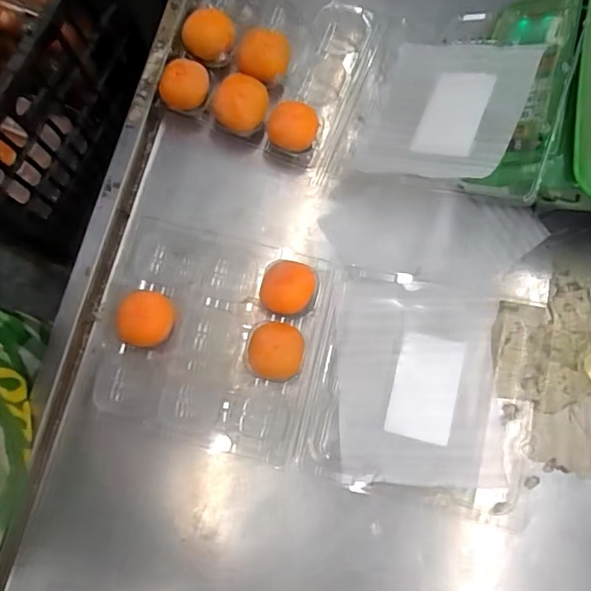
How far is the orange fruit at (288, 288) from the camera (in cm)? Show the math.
Edge pixels: (260, 287), (317, 287)
Real size ~ 5.7 cm
Size in the image = 317 - 260 = 57 px
Focal length ~ 500 px
Distance from the camera = focal length * real size / size in the image = 500 * 5.7 / 57 = 50.0 cm
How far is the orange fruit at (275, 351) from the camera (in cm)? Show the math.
Edge pixels: (275, 321), (275, 381)
Real size ~ 6.0 cm
Size in the image = 381 - 321 = 60 px
Distance from the camera = focal length * real size / size in the image = 500 * 6.0 / 60 = 50.0 cm
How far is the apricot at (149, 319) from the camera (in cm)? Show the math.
Edge pixels: (116, 319), (175, 319)
Real size ~ 5.8 cm
Size in the image = 175 - 116 = 59 px
Distance from the camera = focal length * real size / size in the image = 500 * 5.8 / 59 = 49.2 cm
